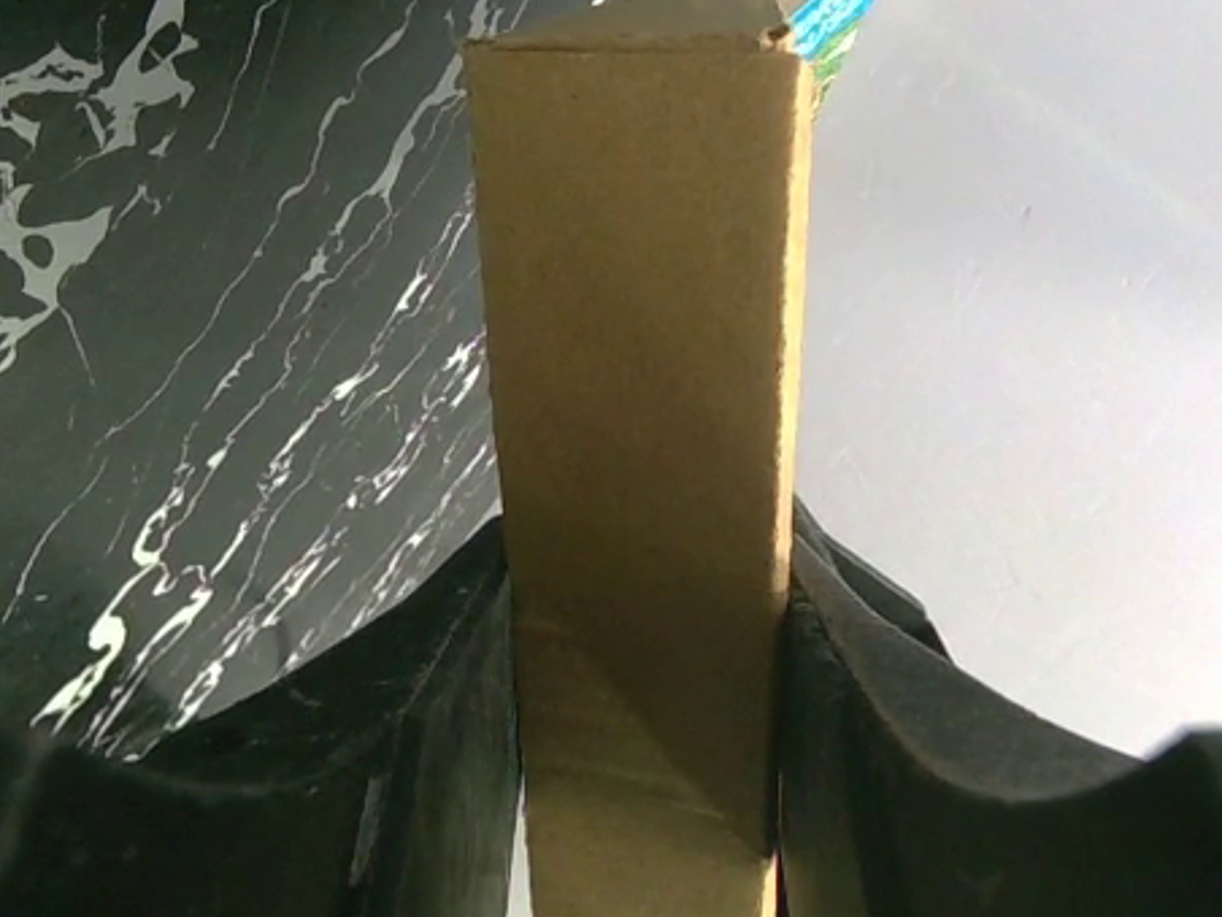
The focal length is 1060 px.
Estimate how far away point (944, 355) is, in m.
0.689
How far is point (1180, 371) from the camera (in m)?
0.668
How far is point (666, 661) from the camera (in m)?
0.118
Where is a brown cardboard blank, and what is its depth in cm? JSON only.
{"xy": [644, 123], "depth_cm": 9.3}
